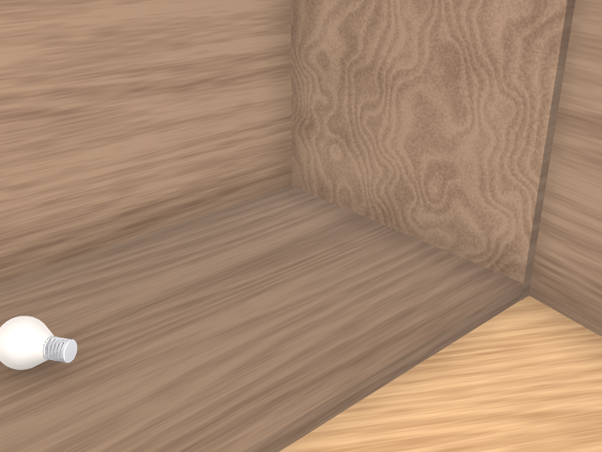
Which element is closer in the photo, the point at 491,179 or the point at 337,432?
the point at 337,432

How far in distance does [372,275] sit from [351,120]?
0.148m

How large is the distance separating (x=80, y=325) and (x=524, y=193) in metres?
0.315

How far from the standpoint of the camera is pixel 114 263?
53.4 cm

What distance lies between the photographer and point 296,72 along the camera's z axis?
626 millimetres

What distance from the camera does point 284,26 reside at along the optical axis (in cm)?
60.9

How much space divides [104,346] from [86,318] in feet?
0.128

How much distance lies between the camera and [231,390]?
394 millimetres

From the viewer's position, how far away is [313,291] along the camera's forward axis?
495mm

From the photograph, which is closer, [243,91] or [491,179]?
[491,179]

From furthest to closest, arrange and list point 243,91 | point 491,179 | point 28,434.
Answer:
1. point 243,91
2. point 491,179
3. point 28,434

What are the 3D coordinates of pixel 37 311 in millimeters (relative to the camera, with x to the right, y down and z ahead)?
(-179, 58, 471)

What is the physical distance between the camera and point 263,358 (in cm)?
42.2

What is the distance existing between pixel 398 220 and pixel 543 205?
133 millimetres

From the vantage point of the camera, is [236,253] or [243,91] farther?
[243,91]

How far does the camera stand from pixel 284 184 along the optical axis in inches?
26.38

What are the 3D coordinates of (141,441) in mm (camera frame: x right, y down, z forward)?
(-83, 111, 357)

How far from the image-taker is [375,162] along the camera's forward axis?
0.584m

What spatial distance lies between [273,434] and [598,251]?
244mm

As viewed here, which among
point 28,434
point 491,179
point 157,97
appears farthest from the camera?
point 157,97

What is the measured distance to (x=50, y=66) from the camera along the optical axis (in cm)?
48.2

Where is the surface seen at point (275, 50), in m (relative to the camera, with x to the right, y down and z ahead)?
(-0.022, -0.155, 0.611)

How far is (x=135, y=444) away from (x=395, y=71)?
336 mm
